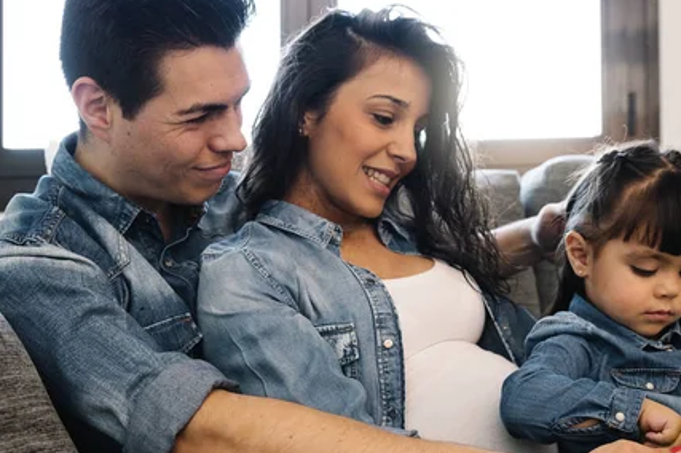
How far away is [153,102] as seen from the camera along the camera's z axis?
1.45 meters

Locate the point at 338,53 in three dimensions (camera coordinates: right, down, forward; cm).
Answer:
(0, -25, 161)

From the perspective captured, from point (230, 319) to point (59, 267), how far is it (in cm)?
22

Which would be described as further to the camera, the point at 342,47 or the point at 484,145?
the point at 484,145

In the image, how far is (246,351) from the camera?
1.31 metres

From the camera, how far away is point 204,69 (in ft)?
4.81

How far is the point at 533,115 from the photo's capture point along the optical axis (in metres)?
3.35

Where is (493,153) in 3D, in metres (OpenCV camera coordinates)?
(0.45, -0.21, 3.24)

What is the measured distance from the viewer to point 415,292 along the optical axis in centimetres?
156

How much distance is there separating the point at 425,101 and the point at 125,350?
0.66m

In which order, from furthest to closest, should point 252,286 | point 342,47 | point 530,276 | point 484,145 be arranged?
1. point 484,145
2. point 530,276
3. point 342,47
4. point 252,286

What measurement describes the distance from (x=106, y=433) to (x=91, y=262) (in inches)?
8.0

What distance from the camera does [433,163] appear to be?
1.73m

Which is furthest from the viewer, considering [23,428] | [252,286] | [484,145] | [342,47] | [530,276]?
[484,145]

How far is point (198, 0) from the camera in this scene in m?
1.46

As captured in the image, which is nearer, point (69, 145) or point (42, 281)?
point (42, 281)

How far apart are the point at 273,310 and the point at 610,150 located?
66 centimetres

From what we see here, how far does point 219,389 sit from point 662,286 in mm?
681

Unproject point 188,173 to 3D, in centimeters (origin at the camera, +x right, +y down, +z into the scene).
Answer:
(-20, -7, 146)

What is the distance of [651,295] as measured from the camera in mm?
1522

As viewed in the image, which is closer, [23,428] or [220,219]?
[23,428]

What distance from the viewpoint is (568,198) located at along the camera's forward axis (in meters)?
1.71

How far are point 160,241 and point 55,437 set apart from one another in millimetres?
483
